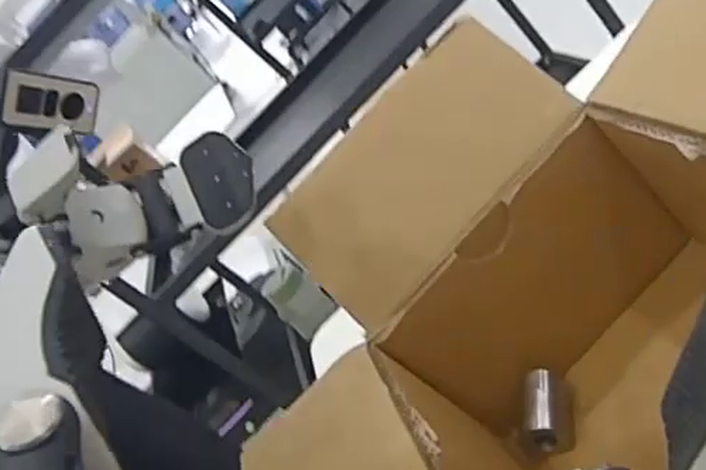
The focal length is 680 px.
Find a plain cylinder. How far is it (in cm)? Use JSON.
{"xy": [541, 407], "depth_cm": 49.3}
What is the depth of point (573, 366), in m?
0.54
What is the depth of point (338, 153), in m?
0.52
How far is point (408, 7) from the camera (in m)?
1.01
